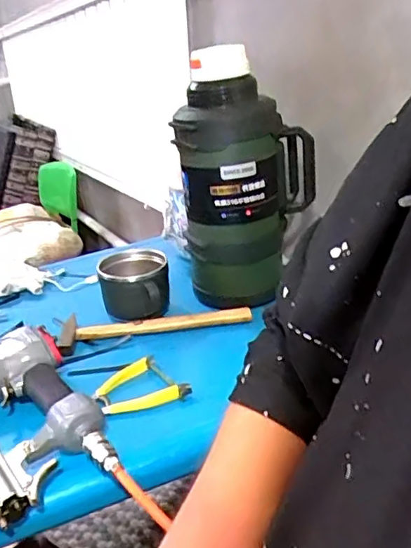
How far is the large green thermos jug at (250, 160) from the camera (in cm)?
76.6
